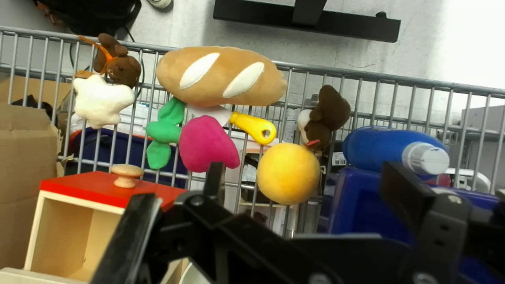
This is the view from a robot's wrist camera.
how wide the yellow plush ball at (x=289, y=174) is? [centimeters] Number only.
6.6

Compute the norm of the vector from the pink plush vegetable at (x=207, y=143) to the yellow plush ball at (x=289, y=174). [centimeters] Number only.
9.1

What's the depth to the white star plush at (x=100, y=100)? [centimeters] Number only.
32.4

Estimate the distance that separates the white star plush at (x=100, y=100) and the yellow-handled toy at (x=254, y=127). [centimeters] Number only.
17.5

